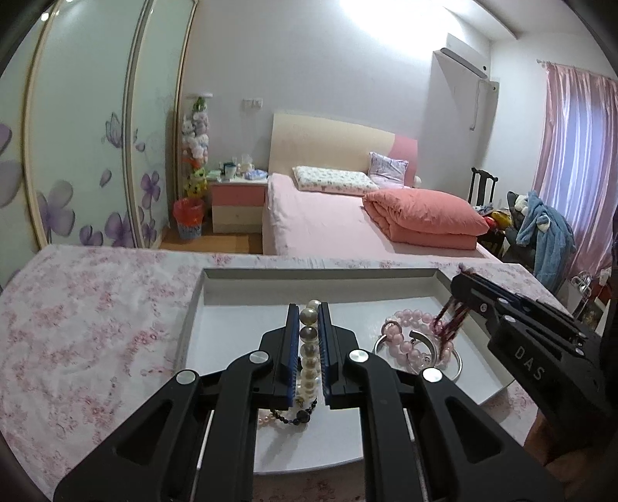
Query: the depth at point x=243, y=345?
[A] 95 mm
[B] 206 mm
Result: [B]
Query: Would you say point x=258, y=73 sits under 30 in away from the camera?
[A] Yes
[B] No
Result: [B]
